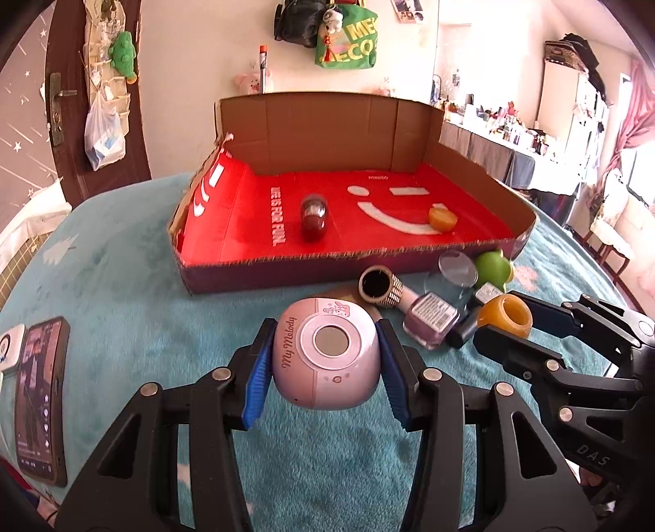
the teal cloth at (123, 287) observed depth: 19.1 cm
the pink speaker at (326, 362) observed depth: 9.0 cm
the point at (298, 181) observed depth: 37.0 cm
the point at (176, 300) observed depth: 18.7 cm
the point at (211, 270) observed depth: 17.0 cm
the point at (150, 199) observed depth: 33.9 cm
